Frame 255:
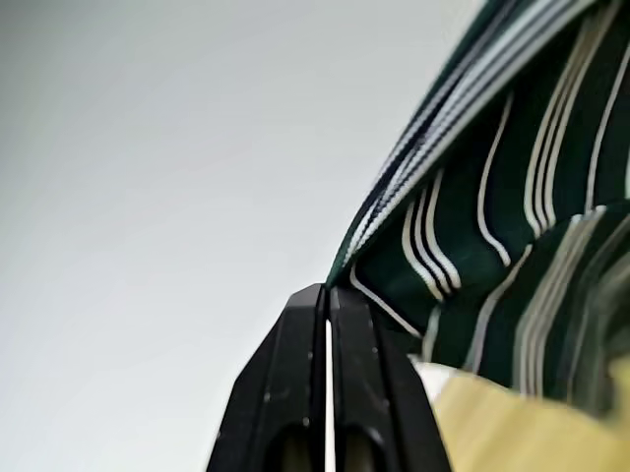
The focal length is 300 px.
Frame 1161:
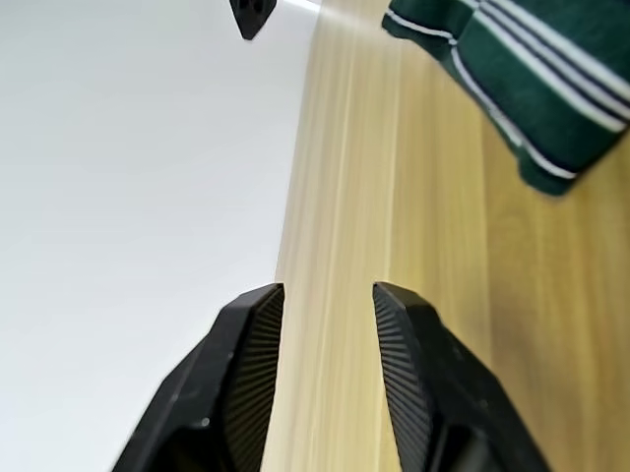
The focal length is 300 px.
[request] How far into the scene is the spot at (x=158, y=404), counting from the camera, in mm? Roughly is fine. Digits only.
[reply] 56
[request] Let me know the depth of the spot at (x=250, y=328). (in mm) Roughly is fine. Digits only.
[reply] 68
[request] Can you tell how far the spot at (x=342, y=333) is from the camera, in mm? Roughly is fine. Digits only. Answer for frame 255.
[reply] 69
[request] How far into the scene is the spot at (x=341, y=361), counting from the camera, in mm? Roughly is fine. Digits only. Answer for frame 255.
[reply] 62
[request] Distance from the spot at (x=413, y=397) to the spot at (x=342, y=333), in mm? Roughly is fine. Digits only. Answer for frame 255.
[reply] 19
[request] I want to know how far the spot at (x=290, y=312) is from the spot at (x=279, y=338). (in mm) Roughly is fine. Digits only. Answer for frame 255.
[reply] 9
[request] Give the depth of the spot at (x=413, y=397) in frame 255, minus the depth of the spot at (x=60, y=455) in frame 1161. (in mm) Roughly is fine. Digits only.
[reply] -363
